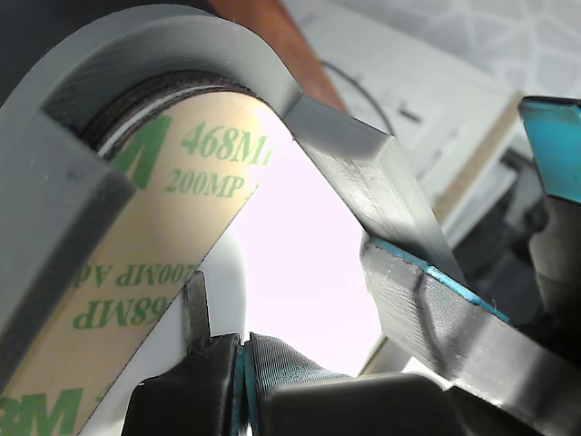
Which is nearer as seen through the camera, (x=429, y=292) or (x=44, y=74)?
(x=44, y=74)

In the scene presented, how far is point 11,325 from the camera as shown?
64 mm

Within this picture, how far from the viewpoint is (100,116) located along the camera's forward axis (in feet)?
0.275

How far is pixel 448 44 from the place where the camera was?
201.3 centimetres

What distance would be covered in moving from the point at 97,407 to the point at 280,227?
5.0 centimetres

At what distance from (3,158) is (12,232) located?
0.012 m

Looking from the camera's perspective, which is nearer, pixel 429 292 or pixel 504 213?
pixel 429 292

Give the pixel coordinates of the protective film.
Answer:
[137, 263]

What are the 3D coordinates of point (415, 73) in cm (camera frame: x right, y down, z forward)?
(32.7, -45.7, 171.9)

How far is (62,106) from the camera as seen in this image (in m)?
0.079

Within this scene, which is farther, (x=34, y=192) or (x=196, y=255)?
(x=196, y=255)

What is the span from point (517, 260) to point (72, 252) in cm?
211.9

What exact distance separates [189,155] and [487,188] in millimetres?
2081

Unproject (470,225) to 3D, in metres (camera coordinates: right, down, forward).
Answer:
(0.576, -0.024, 2.065)

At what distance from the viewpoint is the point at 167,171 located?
9.0 centimetres

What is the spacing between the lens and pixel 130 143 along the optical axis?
3.24 inches

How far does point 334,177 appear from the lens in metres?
0.122

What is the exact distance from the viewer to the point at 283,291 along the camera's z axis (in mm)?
134
